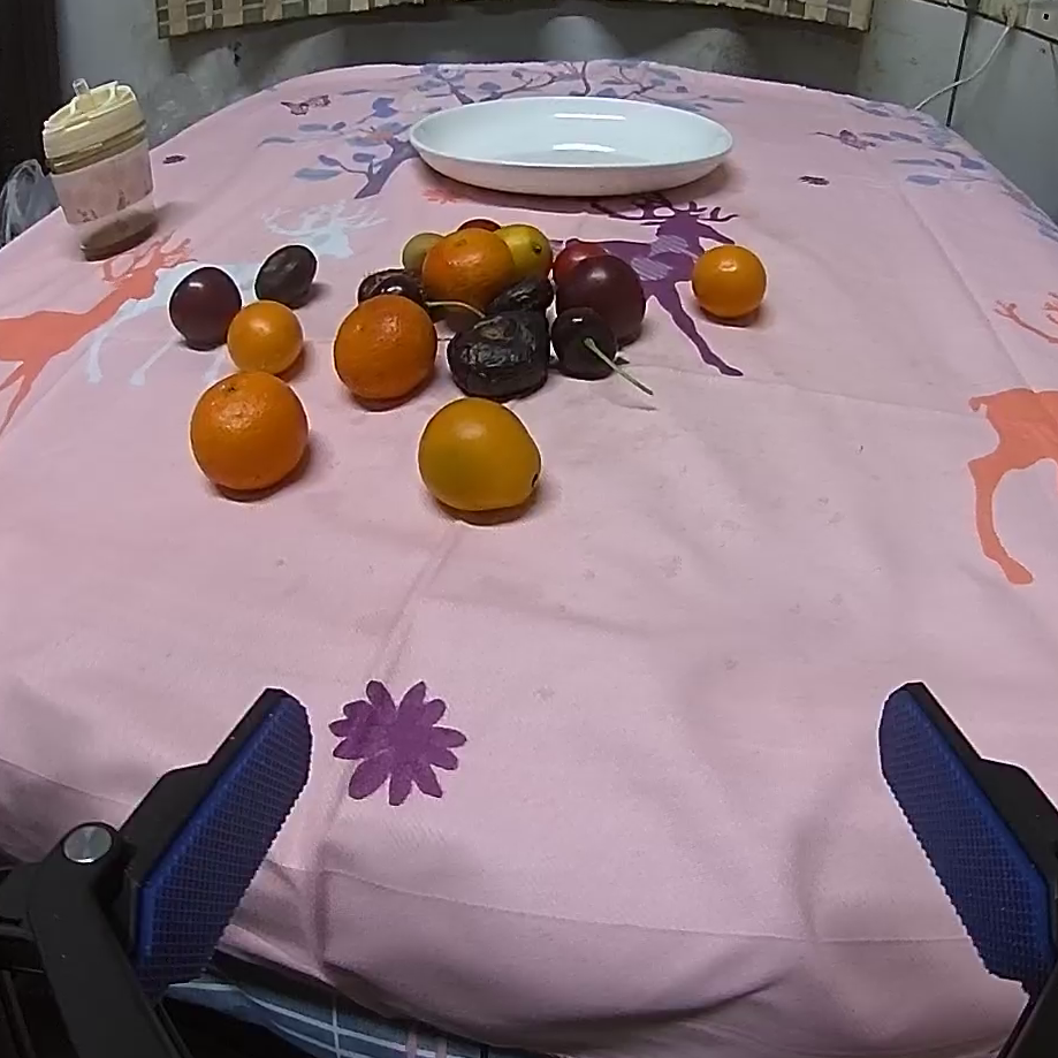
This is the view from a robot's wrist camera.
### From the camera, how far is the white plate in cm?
56.2

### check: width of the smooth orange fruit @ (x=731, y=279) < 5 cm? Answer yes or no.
Yes

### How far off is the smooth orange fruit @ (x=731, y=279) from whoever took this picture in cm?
33.1

